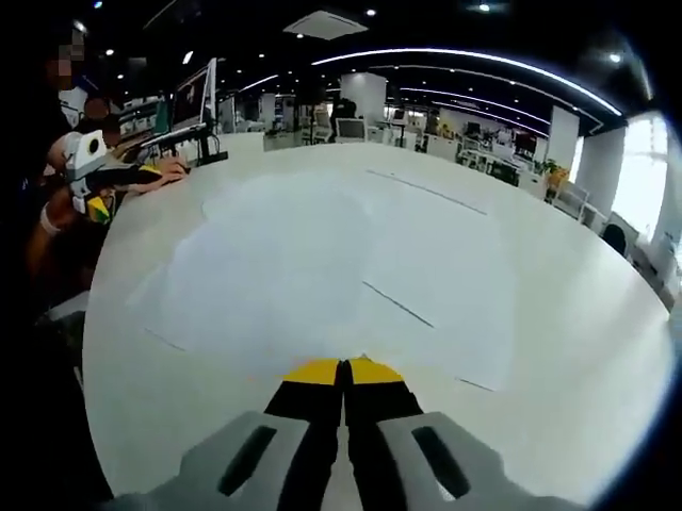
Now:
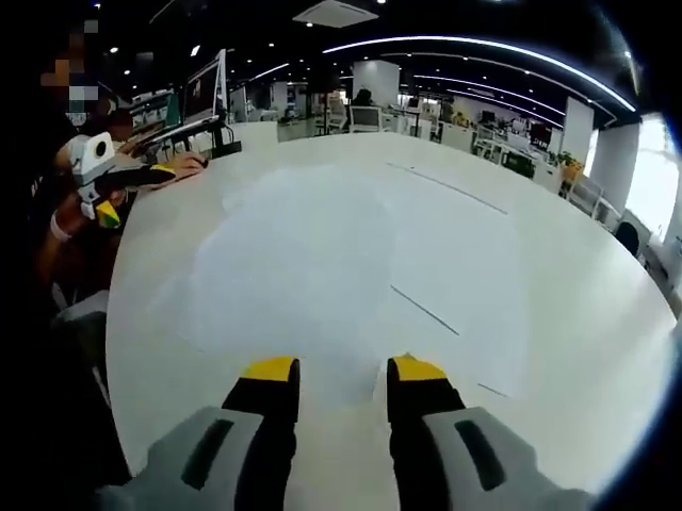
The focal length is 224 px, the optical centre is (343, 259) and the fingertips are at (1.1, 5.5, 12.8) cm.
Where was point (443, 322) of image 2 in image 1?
[421, 318]
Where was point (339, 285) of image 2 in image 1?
[313, 284]
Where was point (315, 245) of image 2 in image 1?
[292, 244]
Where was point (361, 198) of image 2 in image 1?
[341, 202]
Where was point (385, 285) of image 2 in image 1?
[361, 284]
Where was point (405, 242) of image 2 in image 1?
[383, 242]
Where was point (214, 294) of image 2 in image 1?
[189, 291]
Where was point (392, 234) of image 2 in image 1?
[370, 235]
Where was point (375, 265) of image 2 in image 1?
[352, 265]
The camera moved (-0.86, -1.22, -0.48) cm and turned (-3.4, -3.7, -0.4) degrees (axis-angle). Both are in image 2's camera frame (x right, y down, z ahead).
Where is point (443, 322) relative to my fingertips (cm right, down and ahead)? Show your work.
Same point in image 1: (421, 318)
Lens distortion: too large to triangulate
Estimated depth: about 15.7 cm
Right of the camera: about 7.9 cm
Down from the camera: about 4.9 cm
From the fingertips = (right, down, depth) - fingertips = (7.9, 4.9, 15.7) - (1.1, 5.5, 12.8) = (6.8, -0.6, 2.9) cm
Between the fingers? no
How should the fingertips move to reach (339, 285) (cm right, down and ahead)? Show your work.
Same point in image 1: (313, 284)
Lens distortion: small
Corrected for the turn = (313, 284) rotated by (3.4, 3.7, 0.4) degrees = (328, 270)
Parallax in y = 270 - 285 = -15 px
Pixels from centre = 270 - 259 = 11 px
Depth = (focal length * move down - pixels from centre * move ahead) / parallax = (224 * (-1.22) - 11 * (-0.48)) / (-15) = (-273.28 - (-5.28)) / (-15) = -268 / (-15) = 17.9 cm
Right of the camera = (x - centre x) * depth / focal length = (339 - 343) * 17.9 / 224 = -0.3 cm
Down from the camera = (y - centre y) * depth / focal length = (285 - 259) * 17.9 / 224 = 2.1 cm
From the fingertips = (right, down, depth) - fingertips = (-0.3, 2.1, 17.9) - (1.1, 5.5, 12.8) = (-1.4, -3.4, 5.1) cm
Between the fingers? no
